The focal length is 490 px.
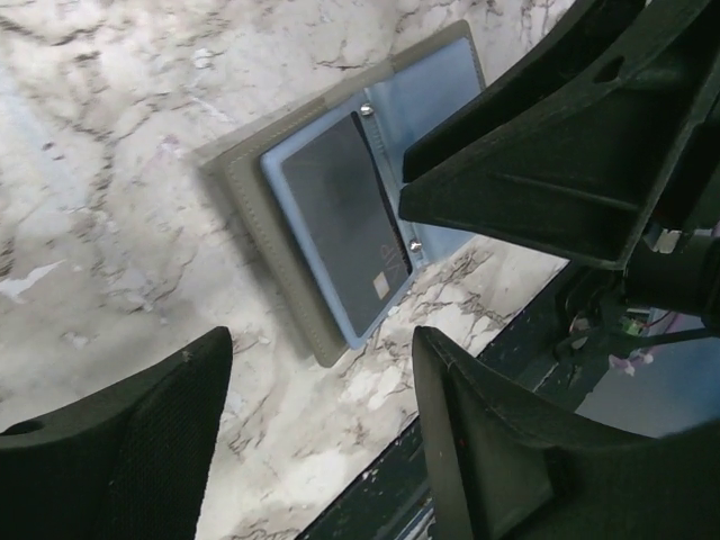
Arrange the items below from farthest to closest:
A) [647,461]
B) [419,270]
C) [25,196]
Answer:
[419,270] > [25,196] > [647,461]

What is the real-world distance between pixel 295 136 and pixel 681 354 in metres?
0.542

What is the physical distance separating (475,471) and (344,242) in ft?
0.436

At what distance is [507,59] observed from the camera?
0.924 ft

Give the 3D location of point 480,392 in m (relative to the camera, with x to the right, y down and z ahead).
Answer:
(0.023, 0.023, 0.092)

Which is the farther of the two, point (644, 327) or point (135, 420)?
point (644, 327)

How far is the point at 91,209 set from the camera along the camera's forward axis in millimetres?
161

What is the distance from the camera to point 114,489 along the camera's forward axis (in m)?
0.072

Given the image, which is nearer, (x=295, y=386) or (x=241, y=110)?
(x=241, y=110)

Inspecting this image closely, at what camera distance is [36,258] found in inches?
6.02

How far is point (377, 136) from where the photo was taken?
21.9 centimetres

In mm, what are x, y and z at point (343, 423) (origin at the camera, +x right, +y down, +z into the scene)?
(-9, 79, 250)

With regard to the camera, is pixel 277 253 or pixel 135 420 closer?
pixel 135 420

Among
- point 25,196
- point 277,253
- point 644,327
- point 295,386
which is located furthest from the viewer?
point 644,327

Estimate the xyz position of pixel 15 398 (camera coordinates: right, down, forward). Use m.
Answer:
(-0.114, 0.043, 0.155)

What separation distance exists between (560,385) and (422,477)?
0.150 m

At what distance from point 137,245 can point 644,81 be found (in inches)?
6.63

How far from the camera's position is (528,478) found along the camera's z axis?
63 millimetres

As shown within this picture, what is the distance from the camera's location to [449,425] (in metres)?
0.106

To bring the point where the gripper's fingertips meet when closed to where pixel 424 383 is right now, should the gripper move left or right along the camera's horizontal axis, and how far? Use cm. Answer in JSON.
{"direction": "right", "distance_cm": 2.9}

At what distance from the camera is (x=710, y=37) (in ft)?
0.428

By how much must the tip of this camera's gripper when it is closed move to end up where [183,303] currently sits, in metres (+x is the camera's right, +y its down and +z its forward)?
(-0.056, -0.008, 0.038)

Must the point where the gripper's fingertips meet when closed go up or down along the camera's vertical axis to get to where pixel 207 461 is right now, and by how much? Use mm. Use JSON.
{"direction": "down", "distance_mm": 29}

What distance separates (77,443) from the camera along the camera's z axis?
6.3 centimetres

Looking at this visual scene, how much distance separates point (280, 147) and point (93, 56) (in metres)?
0.066

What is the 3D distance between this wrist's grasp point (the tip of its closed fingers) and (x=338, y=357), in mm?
75

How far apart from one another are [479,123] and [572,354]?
0.246 meters
